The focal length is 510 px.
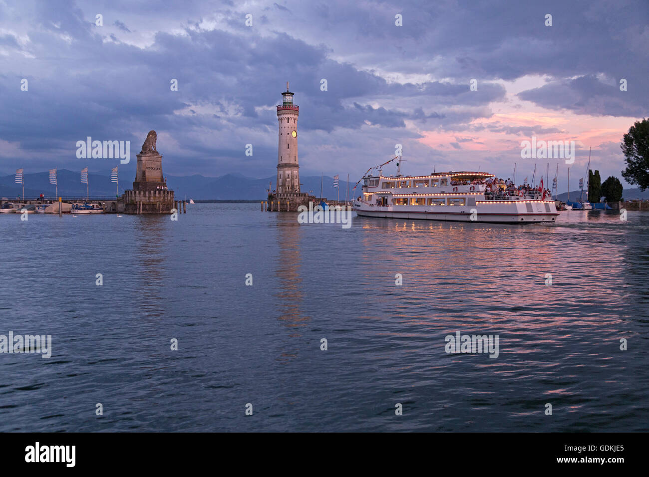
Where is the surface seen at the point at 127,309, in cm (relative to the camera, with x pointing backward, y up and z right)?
(-1764, -246, -688)

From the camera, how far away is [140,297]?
1984cm

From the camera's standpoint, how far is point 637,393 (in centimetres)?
975

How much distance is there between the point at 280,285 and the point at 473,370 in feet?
41.7

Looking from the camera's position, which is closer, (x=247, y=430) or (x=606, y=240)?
(x=247, y=430)

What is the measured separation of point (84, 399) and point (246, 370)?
10.5 feet

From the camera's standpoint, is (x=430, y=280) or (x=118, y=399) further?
(x=430, y=280)

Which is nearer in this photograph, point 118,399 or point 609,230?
point 118,399

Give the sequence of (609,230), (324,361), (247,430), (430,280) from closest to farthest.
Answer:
(247,430), (324,361), (430,280), (609,230)

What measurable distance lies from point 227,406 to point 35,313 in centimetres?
1114

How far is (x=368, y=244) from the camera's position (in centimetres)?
4494

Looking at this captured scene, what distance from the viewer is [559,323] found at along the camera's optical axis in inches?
601

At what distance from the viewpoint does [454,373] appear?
1088cm

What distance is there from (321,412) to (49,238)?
52391 millimetres

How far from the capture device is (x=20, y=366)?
454 inches

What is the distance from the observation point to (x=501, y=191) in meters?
78.8

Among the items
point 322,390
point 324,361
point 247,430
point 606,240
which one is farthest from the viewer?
point 606,240

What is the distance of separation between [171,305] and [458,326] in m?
9.95

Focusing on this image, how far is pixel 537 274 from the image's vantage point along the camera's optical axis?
2567 centimetres

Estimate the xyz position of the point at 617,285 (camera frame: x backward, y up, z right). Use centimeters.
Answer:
(-2211, -206, 1279)

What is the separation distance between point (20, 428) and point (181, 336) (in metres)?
5.60

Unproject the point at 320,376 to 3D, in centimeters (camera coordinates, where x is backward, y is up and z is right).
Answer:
(-1069, -292, -9)

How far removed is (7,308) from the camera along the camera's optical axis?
58.4ft
